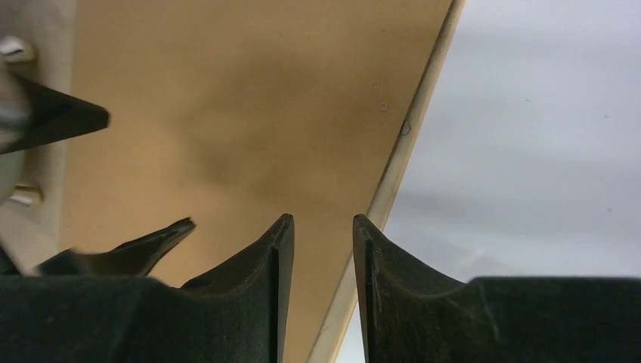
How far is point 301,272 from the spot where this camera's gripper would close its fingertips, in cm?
10.2

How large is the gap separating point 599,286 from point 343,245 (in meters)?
0.19

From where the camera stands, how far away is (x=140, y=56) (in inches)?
10.49

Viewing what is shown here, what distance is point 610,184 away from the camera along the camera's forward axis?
6.20 inches

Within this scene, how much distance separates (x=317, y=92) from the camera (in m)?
0.21

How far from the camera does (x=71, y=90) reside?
1.016ft

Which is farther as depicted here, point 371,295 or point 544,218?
point 544,218

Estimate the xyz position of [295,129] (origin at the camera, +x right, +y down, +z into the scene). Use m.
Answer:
(-0.021, -0.039, 0.221)

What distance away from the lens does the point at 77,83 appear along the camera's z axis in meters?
0.30

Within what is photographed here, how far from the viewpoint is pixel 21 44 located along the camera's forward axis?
309mm

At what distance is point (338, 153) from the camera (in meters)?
0.21

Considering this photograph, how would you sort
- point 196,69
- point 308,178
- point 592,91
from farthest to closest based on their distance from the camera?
point 196,69 → point 308,178 → point 592,91

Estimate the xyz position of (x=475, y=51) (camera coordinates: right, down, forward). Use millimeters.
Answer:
(78, -71, 171)

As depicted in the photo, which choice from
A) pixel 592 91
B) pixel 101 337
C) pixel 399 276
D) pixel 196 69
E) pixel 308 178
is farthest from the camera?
pixel 196 69

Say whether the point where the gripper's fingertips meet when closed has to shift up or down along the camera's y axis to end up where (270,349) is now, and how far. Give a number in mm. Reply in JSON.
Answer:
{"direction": "down", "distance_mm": 26}

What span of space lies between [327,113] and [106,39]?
0.22m

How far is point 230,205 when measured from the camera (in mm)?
255

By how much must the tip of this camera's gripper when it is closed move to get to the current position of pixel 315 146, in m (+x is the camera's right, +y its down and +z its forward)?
(-0.006, -0.042, 0.067)

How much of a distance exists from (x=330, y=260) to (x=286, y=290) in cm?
11.8

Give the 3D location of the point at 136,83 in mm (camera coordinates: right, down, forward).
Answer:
(-160, -87, 273)

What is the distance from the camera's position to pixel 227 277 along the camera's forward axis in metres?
0.08

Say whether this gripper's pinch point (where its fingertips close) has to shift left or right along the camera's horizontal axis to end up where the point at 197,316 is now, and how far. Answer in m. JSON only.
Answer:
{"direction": "left", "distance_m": 0.016}

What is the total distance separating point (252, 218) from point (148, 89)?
0.461ft

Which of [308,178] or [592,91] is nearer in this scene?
[592,91]

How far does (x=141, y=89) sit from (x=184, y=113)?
5.1cm

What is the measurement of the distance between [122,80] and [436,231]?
281 mm
